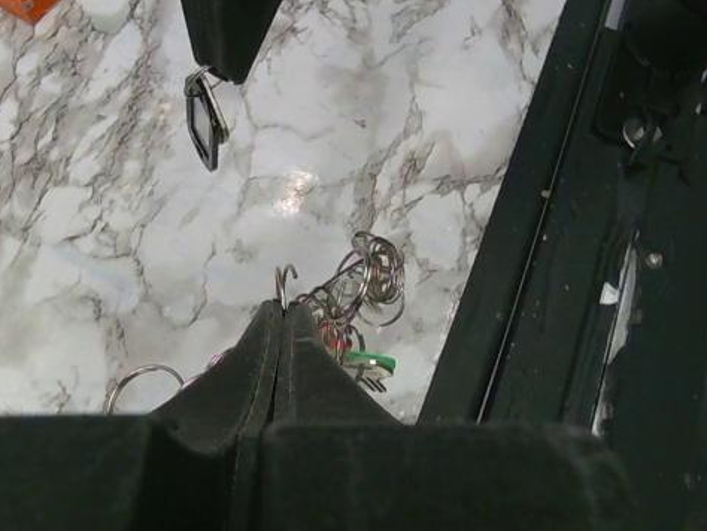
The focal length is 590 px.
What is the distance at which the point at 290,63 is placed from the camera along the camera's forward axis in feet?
1.405

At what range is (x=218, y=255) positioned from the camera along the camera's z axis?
0.369 meters

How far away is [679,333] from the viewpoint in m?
0.396

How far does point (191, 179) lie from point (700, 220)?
35.8cm

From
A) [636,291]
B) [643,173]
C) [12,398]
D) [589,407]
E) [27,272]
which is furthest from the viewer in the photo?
[643,173]

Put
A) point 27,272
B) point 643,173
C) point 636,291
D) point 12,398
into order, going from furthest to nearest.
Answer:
point 643,173 → point 636,291 → point 27,272 → point 12,398

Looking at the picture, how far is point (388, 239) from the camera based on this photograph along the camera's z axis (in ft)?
1.284

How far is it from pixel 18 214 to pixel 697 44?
483 mm

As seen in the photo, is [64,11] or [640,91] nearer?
[64,11]

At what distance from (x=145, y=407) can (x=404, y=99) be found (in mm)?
278

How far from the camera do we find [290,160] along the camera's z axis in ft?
1.314

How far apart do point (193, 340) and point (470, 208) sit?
0.674ft

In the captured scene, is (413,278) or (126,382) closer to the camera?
(126,382)

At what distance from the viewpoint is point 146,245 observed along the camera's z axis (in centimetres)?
36.5

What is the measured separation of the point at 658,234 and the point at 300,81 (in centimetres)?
27.6

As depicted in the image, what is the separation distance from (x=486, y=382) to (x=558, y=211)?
0.445 feet

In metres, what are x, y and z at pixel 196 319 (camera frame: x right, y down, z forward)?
(-0.097, 0.033, 0.354)

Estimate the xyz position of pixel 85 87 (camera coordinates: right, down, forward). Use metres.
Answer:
(-0.191, -0.127, 0.397)

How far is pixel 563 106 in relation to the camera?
45.3 cm

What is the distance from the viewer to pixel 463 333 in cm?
37.9

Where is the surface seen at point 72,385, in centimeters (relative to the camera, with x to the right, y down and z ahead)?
(-16.3, 7.0, 33.0)

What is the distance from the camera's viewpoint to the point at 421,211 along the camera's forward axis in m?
0.402

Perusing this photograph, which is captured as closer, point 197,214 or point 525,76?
point 197,214
